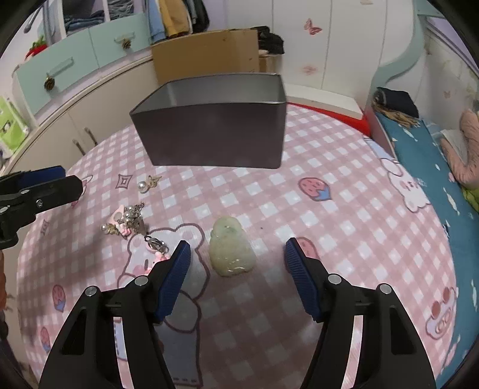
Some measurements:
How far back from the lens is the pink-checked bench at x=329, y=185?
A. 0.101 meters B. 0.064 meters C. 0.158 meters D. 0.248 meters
C.
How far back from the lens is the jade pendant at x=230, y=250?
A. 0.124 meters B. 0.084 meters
A.
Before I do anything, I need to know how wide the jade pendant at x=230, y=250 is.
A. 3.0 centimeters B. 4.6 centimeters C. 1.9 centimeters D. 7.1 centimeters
A.
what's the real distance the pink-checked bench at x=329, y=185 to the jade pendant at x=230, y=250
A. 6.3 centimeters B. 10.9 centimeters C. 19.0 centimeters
B.
